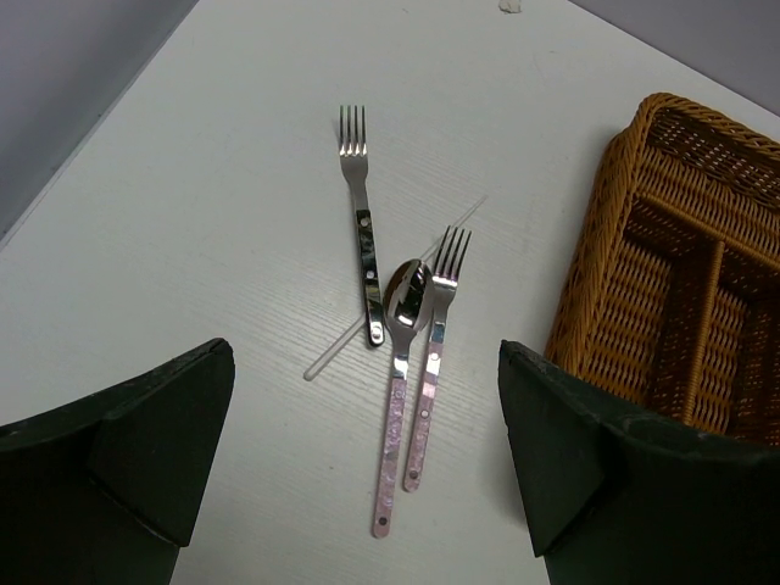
[request] Which way should I jog the tool to line it up with the silver utensil at column 407, row 295, left or right?
A: right B: left
[reply] A
[request] Does the end effector need a leftward or rightward shift to align with the fork at column 354, row 152?
A: left B: right
[reply] A
[request] Am I to the right of the brown wicker tray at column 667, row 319, meaning I should slide left?
A: Yes B: No
[reply] B
[request] Distance the end effector must still advance to come level with the silver utensil at column 407, row 295?
A: 268 millimetres B: 161 millimetres
[reply] B
